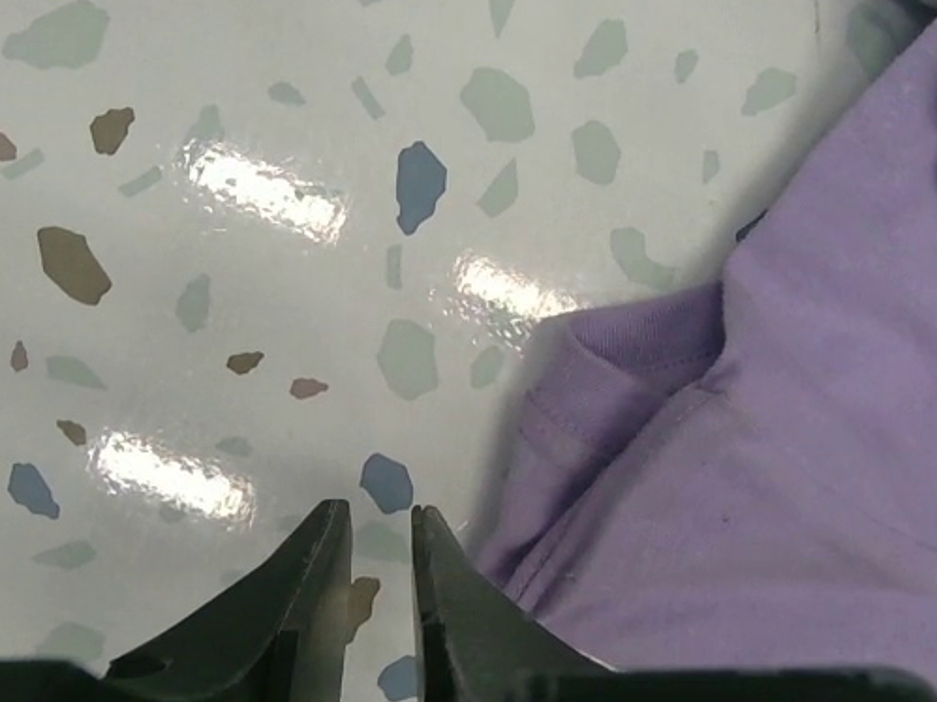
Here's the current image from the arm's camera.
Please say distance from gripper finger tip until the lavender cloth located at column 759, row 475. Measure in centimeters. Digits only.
9.8
